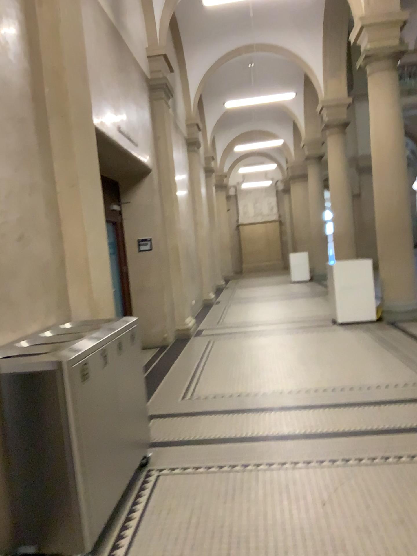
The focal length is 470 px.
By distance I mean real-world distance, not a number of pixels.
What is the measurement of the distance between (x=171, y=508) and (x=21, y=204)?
202cm

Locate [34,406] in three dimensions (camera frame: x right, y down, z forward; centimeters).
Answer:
(-77, 58, 207)

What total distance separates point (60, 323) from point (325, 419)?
2.17 m

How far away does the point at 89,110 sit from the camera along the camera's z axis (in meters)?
3.82

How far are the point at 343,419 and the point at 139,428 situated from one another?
164 cm

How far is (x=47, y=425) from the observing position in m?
2.06

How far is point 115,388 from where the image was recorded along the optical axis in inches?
104

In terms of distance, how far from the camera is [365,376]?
457 centimetres

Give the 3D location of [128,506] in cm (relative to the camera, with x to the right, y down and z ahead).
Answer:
(-45, 128, 259)

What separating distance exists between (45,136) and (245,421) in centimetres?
269

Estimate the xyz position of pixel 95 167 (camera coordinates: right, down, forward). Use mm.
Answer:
(-910, -873, 3730)

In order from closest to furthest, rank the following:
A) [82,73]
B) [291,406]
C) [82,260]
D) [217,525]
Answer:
[217,525] < [82,260] < [82,73] < [291,406]

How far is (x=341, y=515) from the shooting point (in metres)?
2.41

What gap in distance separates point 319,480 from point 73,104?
320 cm

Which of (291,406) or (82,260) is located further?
(291,406)

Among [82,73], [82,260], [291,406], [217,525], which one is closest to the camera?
[217,525]

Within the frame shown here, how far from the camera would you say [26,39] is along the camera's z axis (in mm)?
3164

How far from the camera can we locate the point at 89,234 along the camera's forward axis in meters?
3.54

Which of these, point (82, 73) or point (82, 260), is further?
point (82, 73)

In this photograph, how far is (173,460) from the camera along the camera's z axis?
3.19 m

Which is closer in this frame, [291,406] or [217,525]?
[217,525]

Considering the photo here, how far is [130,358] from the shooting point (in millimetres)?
2928

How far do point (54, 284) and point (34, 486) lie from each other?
1.50 m
